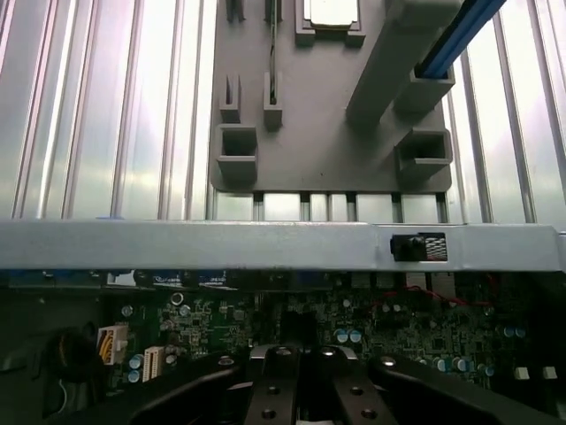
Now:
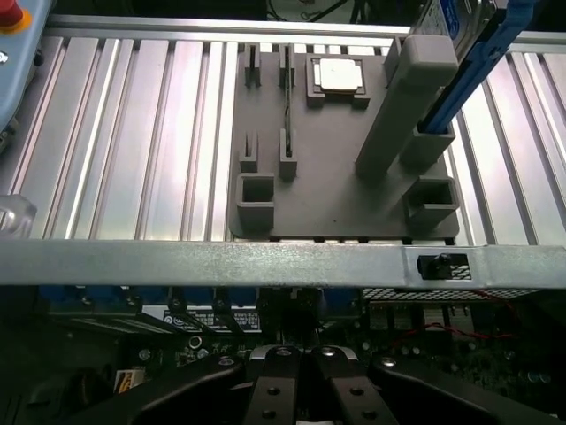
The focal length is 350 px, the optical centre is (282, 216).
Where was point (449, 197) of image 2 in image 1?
[443, 150]
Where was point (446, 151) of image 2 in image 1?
[444, 97]
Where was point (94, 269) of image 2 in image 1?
[39, 252]
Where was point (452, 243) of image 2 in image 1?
[442, 200]
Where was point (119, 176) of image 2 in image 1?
[93, 125]
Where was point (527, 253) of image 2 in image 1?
[509, 233]
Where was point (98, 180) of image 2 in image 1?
[70, 129]
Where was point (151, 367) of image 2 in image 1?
[134, 323]
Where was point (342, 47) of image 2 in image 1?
out of view
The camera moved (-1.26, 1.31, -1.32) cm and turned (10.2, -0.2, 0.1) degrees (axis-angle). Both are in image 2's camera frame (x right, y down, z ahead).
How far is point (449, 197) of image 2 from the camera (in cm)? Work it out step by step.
Same point in image 1: (443, 150)
Lens distortion: small
With the camera's turn undone = (443, 150) rotated by (-10.2, 0.2, -0.1) degrees = (442, 213)
Shift in y = 213 - 197 = 16 px
Pixels from centre = 213 - 216 = -3 px
Depth = (focal length * move down - pixels from centre * move ahead) / shift = (350 * 1.31 - (-3) * (-1.32)) / 16 = (458.5 - 3.96) / 16 = 454.54 / 16 = 28.4 cm
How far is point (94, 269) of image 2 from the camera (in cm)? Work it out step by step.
Same point in image 1: (39, 252)
Lens distortion: small
With the camera's turn undone = (39, 252) rotated by (-10.2, 0.2, -0.1) degrees = (32, 317)
Shift in x = 32 - 94 = -62 px
Pixels from centre = 32 - 282 = -250 px
Depth = (focal length * move right - pixels from centre * move ahead) / shift = (350 * (-1.26) - (-250) * (-1.32)) / (-62) = (-441 - 330) / (-62) = -771 / (-62) = 12.4 cm
